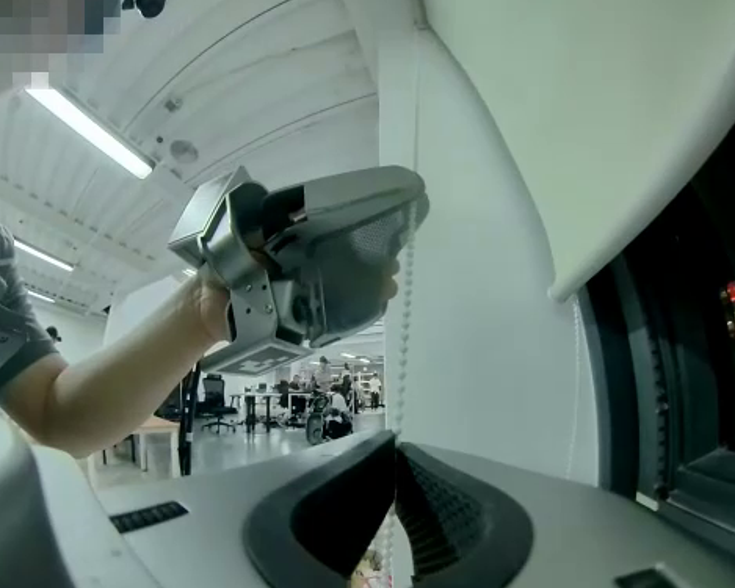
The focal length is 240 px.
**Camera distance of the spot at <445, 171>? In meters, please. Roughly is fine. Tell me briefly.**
The range from the camera to the spot at <445, 171> is 0.35 m.

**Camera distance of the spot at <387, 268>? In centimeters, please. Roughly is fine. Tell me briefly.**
Relative to the camera, the spot at <387, 268> sits at a depth of 17 cm.

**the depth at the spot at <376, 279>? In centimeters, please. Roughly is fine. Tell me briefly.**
The depth of the spot at <376, 279> is 17 cm.

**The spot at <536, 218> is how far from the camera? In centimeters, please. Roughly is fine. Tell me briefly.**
The spot at <536, 218> appears at a camera distance of 27 cm.

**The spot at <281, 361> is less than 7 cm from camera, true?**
No

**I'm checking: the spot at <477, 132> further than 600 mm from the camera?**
No

